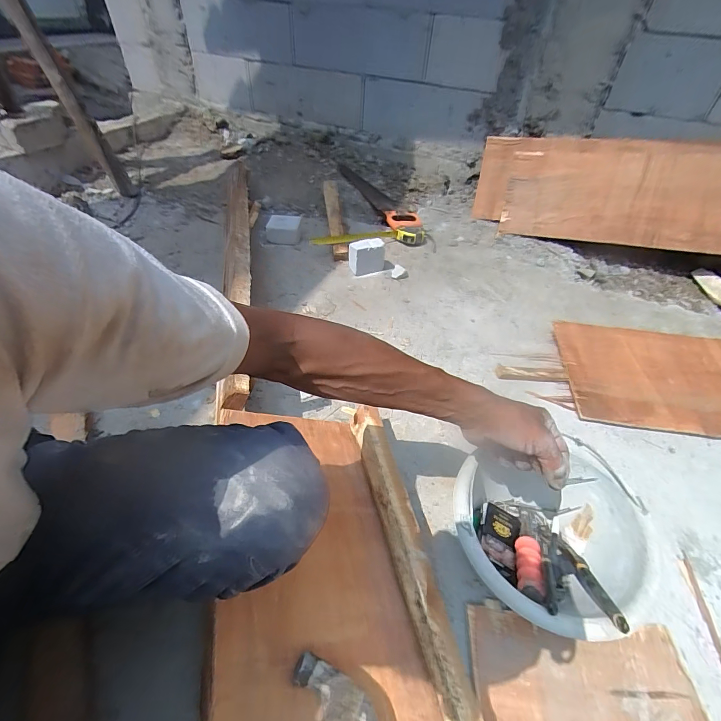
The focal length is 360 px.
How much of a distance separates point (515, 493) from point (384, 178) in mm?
1501

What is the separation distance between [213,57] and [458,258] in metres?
2.11

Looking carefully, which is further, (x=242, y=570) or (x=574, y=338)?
(x=574, y=338)

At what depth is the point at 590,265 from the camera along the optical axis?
1376mm

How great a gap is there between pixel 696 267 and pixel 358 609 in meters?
1.68

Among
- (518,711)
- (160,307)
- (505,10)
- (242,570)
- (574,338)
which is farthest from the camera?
(505,10)

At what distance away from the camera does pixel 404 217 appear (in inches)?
57.11

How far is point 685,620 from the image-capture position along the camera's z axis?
56.4 cm

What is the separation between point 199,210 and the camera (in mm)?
1499

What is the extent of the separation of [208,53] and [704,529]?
3.06 m

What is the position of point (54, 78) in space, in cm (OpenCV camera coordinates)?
(-116.4, -107.3, 137.8)

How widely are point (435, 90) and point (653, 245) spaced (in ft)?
3.43

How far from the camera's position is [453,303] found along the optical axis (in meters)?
1.10

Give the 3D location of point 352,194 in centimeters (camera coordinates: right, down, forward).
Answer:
(-3.7, -73.2, 159.2)

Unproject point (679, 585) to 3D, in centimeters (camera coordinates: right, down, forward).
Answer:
(52.9, 37.4, 59.9)

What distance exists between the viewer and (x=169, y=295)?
0.772ft

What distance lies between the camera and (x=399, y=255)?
51.23 inches

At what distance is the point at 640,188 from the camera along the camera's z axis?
1295 mm

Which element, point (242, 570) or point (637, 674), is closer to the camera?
point (242, 570)

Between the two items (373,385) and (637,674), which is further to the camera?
(637,674)

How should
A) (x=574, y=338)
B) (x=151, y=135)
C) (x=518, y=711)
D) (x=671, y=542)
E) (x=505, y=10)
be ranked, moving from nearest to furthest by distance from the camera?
(x=518, y=711), (x=671, y=542), (x=574, y=338), (x=505, y=10), (x=151, y=135)

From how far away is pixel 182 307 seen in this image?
0.796 feet

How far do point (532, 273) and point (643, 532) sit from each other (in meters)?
0.95
